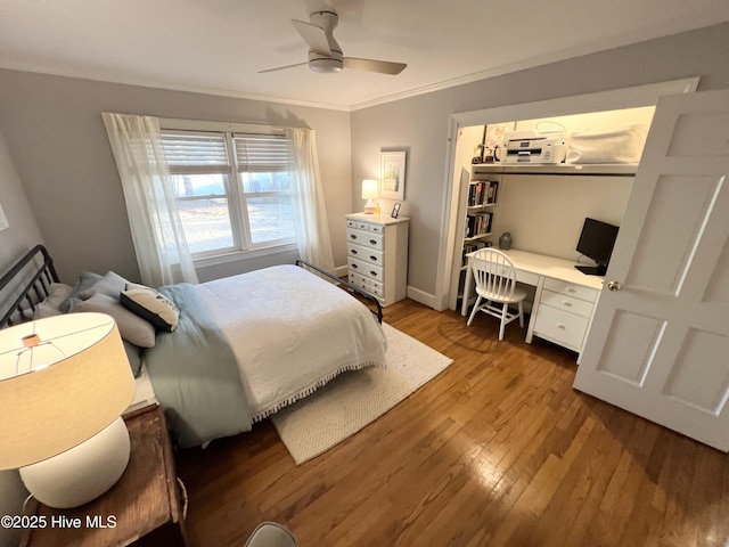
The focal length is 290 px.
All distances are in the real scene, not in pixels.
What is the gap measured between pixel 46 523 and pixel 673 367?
297 centimetres

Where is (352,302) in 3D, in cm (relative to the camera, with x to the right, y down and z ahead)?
(-9, 21, 212)

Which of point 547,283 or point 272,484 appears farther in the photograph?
point 547,283

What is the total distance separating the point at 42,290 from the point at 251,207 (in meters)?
1.92

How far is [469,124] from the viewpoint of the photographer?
2529 millimetres

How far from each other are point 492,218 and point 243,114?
9.68ft

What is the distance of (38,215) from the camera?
232 centimetres

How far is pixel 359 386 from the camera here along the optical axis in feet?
7.03

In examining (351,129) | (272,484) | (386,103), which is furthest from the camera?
(351,129)

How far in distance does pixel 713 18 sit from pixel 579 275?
1610 millimetres

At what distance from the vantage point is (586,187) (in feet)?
8.37

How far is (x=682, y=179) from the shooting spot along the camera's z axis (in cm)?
150

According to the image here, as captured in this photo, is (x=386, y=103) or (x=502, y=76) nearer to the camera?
(x=502, y=76)

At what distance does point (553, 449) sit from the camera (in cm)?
170

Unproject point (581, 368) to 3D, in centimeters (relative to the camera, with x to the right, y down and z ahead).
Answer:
(157, 69, 208)

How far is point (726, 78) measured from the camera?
1478mm

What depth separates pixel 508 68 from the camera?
86.5 inches

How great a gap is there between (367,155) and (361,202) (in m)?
0.63

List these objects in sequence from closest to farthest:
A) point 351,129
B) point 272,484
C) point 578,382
point 272,484
point 578,382
point 351,129

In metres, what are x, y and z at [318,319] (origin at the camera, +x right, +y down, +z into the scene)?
(-0.31, 0.31, 1.92)

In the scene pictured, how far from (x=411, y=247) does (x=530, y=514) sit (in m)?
2.50

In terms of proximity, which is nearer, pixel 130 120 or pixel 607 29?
pixel 607 29

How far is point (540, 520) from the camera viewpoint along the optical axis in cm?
137
